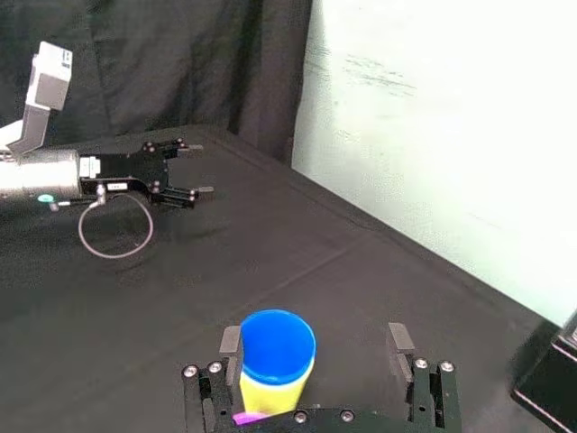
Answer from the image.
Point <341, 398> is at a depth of 34.1 cm.
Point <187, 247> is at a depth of 50.6 cm.
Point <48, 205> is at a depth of 56.0 cm.
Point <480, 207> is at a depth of 73.9 cm.
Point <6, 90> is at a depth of 65.7 cm.
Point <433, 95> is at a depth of 74.2 cm.
